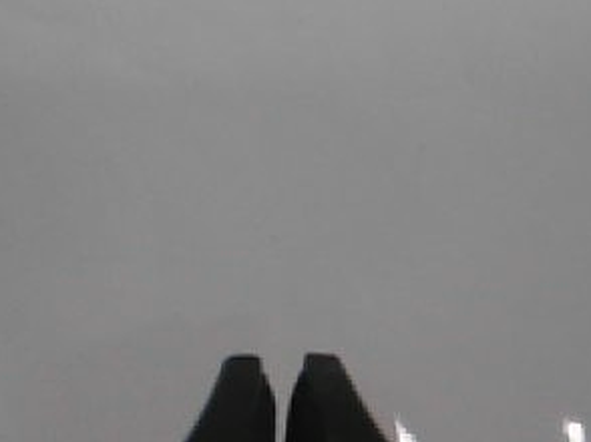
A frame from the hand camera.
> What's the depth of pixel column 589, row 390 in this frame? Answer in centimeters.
15.5 centimeters
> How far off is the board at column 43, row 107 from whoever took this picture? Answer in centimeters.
15.9 centimeters
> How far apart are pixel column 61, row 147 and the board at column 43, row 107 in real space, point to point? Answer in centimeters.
0.7 centimeters
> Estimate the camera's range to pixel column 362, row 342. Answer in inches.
6.1 inches
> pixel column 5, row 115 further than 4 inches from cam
yes
